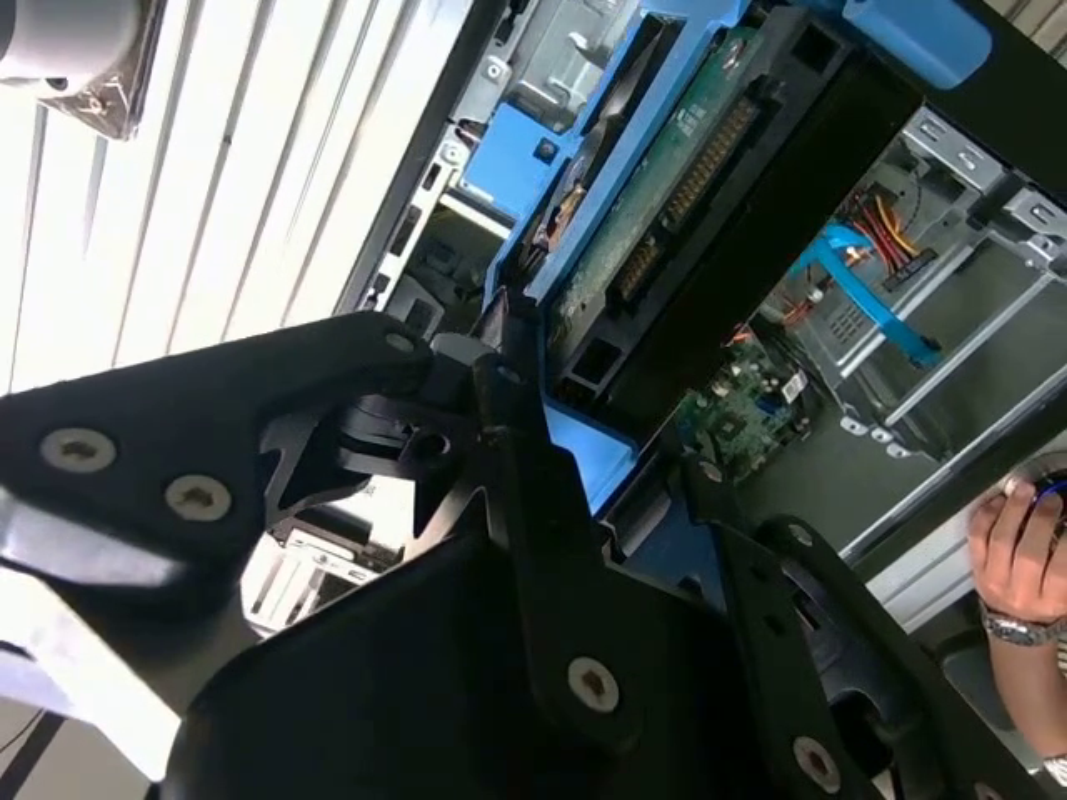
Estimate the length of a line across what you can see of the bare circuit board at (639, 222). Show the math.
Actual size ≈ 6.4 cm
Endpoints: (558, 342), (757, 49)
Size in pixels = √((757 - 558)² + (342 - 49)²) = 354 px
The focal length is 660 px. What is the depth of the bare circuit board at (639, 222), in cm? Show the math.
Distance = focal length · actual size / size in pixels = 660 · 6.4 / 354 = 11.9 cm
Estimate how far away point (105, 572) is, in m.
0.06
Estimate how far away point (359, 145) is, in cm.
45.8
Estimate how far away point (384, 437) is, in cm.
10.8
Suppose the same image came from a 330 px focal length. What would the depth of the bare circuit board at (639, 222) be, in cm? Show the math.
Distance = focal length · actual size / size in pixels = 330 · 6.4 / 354 = 6.0 cm
